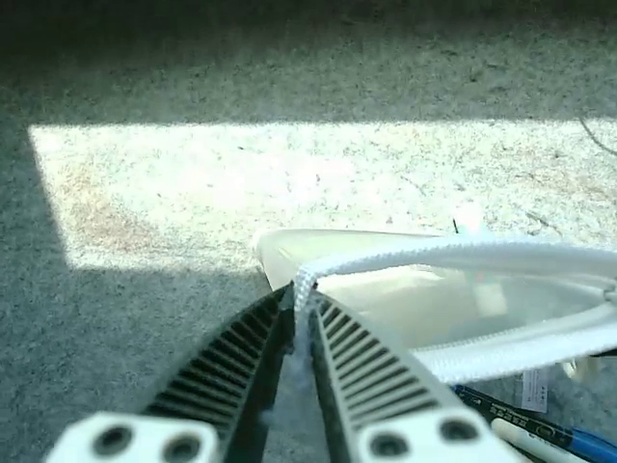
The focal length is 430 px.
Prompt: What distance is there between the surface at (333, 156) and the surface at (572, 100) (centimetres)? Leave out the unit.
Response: 21.5

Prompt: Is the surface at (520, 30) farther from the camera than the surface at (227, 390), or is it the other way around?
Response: surface at (520, 30)

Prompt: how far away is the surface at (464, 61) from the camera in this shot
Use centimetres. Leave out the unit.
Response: 40.2

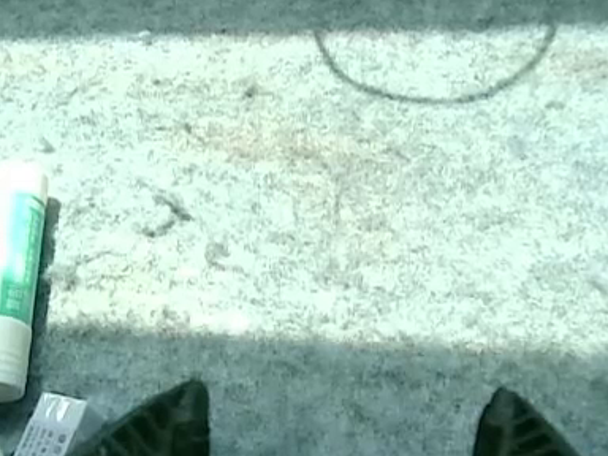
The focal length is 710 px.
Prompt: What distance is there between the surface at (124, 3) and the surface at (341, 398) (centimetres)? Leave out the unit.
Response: 20.3

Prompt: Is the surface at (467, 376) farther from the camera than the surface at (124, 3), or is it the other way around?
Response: surface at (124, 3)

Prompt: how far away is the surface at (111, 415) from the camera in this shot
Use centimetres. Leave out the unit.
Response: 20.9

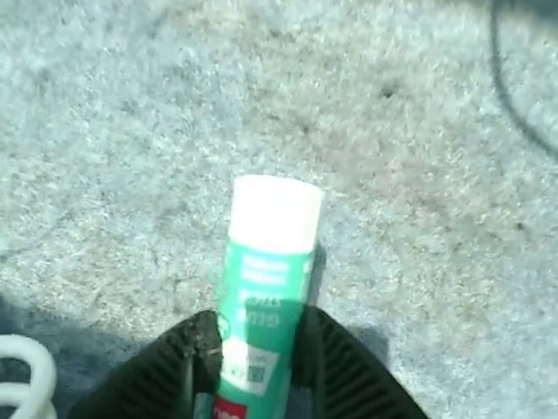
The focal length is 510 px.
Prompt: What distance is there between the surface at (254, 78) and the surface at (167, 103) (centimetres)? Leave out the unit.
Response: 2.9

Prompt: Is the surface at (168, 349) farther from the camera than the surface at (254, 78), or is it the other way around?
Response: surface at (254, 78)

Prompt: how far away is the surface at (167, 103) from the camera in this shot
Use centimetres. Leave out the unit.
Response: 16.8

